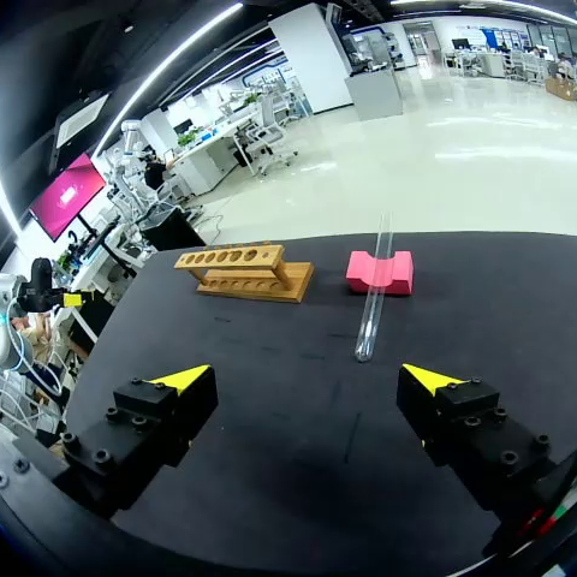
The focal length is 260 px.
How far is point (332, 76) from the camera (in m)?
3.595
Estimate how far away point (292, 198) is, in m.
2.282
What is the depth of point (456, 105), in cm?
266.7
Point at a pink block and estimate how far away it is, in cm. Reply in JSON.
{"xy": [394, 271], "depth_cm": 29.5}
